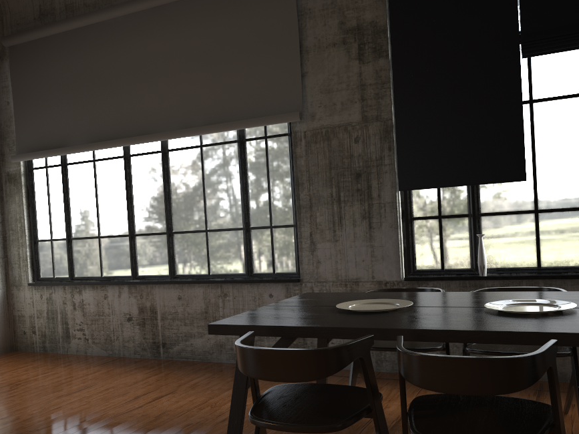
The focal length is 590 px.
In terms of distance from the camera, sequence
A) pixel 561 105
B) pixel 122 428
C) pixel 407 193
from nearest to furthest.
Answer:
pixel 122 428
pixel 561 105
pixel 407 193

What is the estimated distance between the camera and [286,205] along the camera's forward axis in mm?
6769

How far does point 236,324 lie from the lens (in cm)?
369

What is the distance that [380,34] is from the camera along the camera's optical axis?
6.18 m

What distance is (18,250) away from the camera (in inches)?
334

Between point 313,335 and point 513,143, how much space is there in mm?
3267

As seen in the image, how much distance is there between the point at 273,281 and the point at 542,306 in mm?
3453

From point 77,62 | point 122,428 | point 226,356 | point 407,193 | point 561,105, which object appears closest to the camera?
point 122,428

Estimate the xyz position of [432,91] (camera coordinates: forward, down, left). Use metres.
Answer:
(5.99, -1.24, -1.42)

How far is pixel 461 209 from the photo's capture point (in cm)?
596

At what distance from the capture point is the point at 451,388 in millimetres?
2609

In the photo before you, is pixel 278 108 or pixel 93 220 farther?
pixel 93 220

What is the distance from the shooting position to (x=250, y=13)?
676cm

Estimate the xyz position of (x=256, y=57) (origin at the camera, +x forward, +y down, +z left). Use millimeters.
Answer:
(6750, -1801, 371)

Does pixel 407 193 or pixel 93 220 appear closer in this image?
pixel 407 193

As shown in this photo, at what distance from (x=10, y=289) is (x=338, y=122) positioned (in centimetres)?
551

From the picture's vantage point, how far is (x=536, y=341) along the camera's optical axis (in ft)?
9.72

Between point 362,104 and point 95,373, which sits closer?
point 362,104

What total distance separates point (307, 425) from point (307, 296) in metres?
2.01

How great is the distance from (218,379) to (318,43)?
3.77m

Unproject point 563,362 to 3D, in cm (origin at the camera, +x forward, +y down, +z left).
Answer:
(548, 134, -254)

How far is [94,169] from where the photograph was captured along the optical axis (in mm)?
7958

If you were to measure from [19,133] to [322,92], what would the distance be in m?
4.62
